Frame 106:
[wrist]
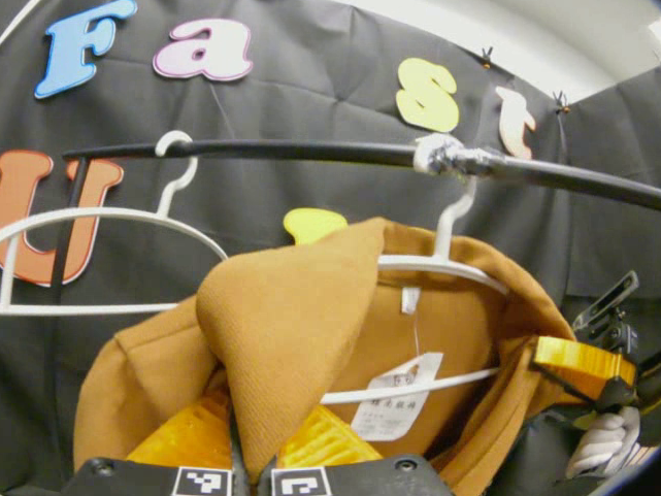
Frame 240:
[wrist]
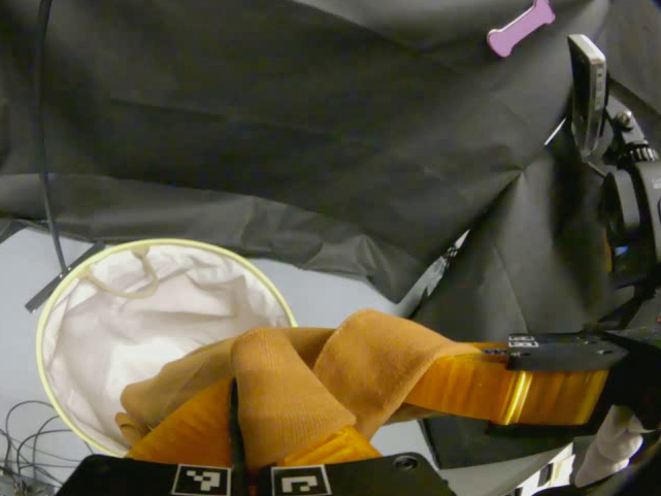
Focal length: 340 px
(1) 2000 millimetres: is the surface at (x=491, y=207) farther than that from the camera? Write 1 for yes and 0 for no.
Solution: 0
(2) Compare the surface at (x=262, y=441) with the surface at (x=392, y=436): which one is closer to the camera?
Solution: the surface at (x=262, y=441)
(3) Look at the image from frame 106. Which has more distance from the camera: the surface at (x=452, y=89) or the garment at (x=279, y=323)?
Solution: the surface at (x=452, y=89)
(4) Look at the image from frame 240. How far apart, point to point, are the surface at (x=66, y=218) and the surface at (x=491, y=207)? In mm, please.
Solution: 1178 millimetres
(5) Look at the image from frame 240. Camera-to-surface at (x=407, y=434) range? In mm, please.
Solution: 793 millimetres
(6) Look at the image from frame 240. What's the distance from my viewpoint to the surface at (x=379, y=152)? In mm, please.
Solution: 722 millimetres
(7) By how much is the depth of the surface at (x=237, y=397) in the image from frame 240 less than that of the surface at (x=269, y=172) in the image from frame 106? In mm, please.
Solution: 472 millimetres
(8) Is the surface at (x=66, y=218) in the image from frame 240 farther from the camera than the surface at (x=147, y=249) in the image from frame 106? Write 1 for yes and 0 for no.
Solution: 1
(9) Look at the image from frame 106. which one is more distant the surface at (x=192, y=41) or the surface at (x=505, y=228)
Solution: the surface at (x=505, y=228)
